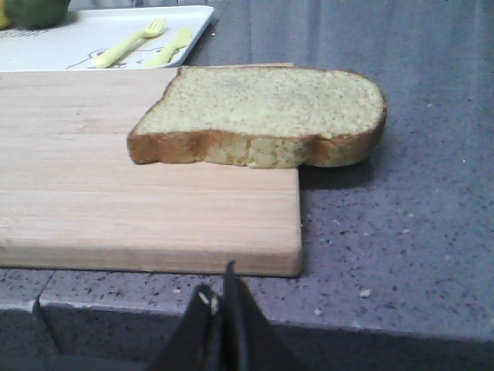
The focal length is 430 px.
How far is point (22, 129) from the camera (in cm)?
30.4
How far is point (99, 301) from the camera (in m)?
0.186
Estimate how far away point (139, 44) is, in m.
0.509
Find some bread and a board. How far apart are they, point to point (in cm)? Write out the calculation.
Bread: at (263, 113), depth ≈ 25.3 cm
Board: at (111, 191), depth ≈ 22.9 cm
Gap in the image plane ≈ 9.6 cm
Depth gap = 25.3 - 22.9 = 2.4 cm
Straight-line distance = √(gap in the image plane² + depth gap²) = √(9.6² + 2.4²) = 9.9 cm
